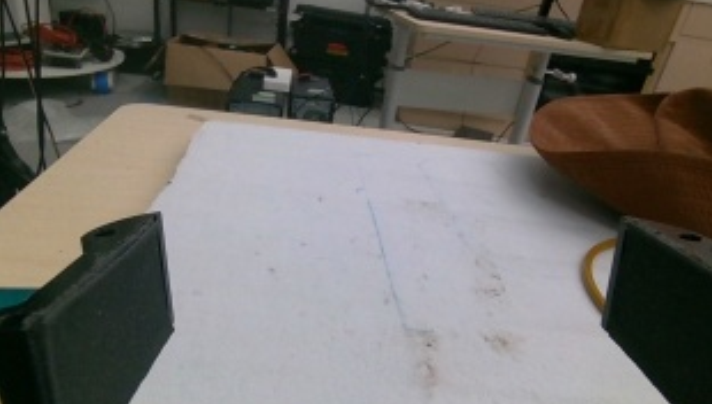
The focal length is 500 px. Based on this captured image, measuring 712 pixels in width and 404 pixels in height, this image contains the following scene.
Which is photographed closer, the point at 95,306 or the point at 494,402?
the point at 95,306

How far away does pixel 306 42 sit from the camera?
2874 millimetres

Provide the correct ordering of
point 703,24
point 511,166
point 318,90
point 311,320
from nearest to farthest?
point 311,320 → point 511,166 → point 318,90 → point 703,24

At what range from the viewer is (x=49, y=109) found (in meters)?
2.33

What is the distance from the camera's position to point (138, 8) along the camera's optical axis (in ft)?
10.02

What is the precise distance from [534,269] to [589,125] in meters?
0.21

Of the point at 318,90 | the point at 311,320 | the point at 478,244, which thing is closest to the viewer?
the point at 311,320

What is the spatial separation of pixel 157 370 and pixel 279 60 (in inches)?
103.94

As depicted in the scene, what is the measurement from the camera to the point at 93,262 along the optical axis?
0.220ft

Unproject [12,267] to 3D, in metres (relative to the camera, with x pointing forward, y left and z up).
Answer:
(0.250, 0.178, -0.034)

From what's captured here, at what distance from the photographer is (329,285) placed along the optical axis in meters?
0.25

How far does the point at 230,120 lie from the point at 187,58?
2322 millimetres

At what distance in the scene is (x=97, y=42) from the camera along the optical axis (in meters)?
2.78

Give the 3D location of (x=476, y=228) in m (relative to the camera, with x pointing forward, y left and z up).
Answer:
(0.338, -0.081, -0.018)

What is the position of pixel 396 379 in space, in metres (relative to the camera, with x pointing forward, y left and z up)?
(0.203, -0.016, -0.073)

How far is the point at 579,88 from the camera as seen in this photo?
2855mm

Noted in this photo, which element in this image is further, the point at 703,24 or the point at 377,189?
the point at 703,24

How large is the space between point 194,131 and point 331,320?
298 mm

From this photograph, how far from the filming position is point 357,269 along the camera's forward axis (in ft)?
0.89

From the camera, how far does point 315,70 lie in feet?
9.60

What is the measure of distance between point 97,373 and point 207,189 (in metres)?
0.28

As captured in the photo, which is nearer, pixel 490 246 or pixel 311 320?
pixel 311 320

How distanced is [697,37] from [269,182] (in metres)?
3.16
